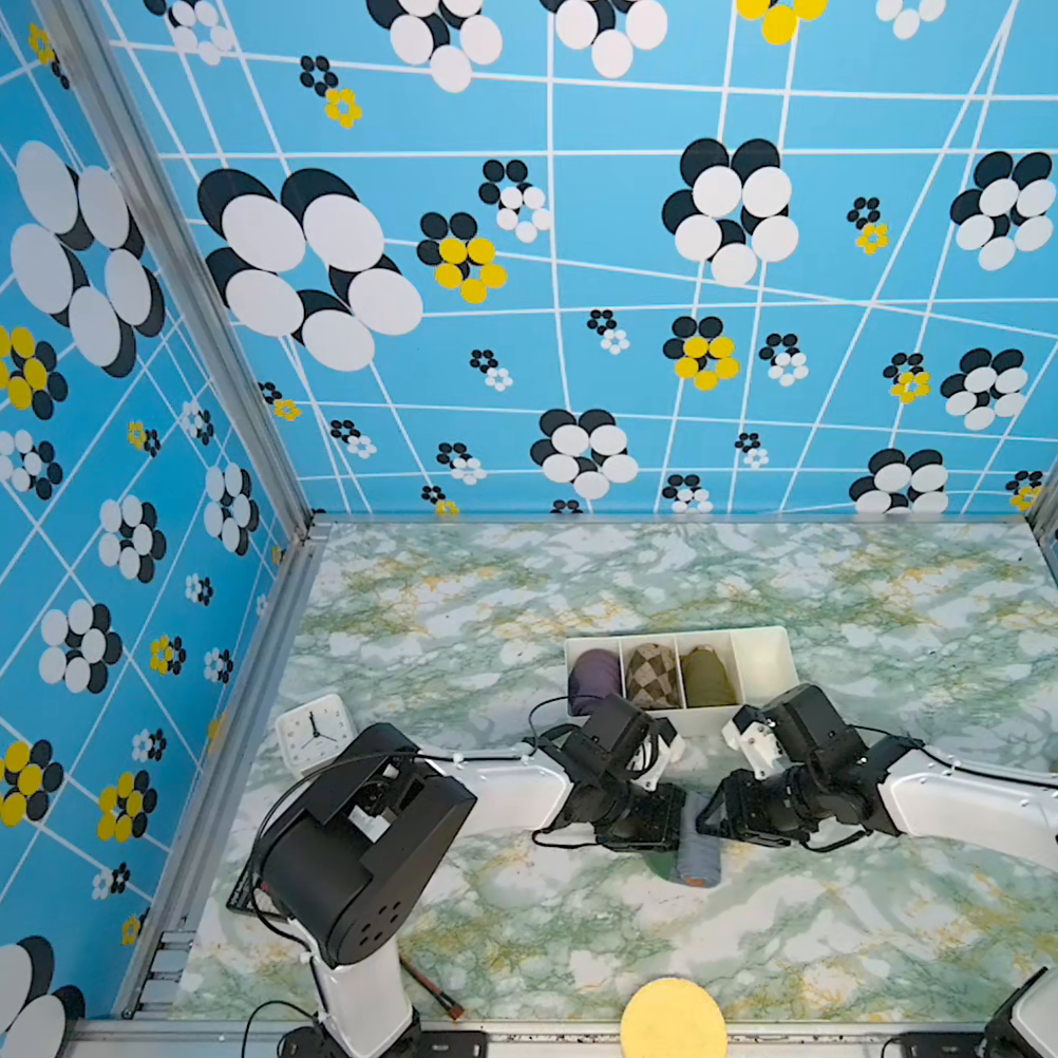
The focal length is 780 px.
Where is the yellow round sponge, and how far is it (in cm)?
(675, 1034), 74.6 cm
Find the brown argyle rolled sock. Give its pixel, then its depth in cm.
(652, 668), 98.2 cm
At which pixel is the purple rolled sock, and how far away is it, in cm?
(597, 676), 98.2 cm
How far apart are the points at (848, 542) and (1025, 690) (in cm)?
32.4
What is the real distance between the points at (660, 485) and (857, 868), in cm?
62.8
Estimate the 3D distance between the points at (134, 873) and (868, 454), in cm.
110.3
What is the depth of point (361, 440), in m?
1.153
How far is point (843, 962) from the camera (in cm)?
81.9
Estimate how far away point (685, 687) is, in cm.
96.5
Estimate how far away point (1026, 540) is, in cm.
119.7
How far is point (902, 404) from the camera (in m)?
1.113
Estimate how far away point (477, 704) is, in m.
1.022
